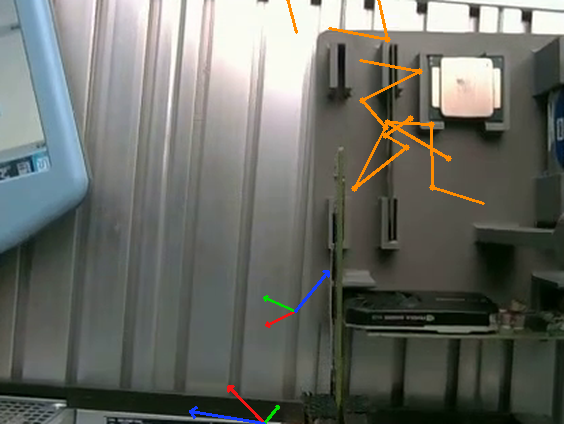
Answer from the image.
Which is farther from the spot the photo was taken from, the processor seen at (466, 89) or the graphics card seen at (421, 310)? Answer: The processor
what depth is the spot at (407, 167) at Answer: 380 millimeters
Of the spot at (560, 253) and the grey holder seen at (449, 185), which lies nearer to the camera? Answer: The spot at (560, 253)
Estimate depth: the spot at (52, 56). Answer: 363 millimeters
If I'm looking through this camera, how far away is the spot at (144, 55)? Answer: 401 millimeters
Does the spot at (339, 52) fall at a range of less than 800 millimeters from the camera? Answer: Yes
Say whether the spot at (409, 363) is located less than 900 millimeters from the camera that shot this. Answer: Yes
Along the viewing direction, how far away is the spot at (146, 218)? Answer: 398 millimeters
